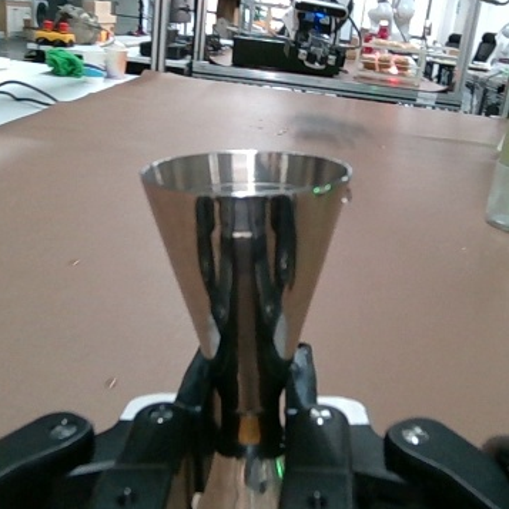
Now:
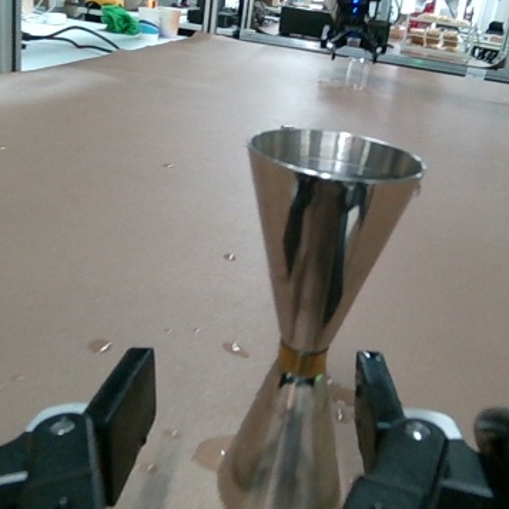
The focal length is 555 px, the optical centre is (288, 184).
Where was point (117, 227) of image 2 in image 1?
[2, 354]
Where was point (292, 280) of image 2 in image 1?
moved
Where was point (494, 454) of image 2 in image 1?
on the gripper
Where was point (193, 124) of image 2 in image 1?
[113, 201]
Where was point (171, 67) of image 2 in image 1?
[110, 122]
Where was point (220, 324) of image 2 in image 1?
hidden
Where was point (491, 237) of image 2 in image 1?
[387, 326]
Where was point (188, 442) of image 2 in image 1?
out of view
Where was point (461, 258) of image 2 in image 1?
[350, 358]
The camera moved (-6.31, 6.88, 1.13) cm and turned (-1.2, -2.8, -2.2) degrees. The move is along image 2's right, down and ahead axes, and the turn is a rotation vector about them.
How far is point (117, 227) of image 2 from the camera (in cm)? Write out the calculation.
Same point in image 1: (2, 354)
Lens distortion: small
Without the rotation = (2, 354) rotated by (1.2, 2.8, 2.2) degrees = (31, 327)
Shift in y = 327 - 227 = 100 px
Pixels from centre = 327 - 184 = 143 px
Depth = (focal length * move down - pixels from centre * move ahead) / shift = (555 * 6.88 - 143 * 1.13) / 100 = (3818.4 - 161.59) / 100 = 3656.81 / 100 = 36.6 cm
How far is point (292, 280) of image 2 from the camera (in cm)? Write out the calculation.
Same point in image 1: it moved, so can't triangulate
Depth: about 14.9 cm
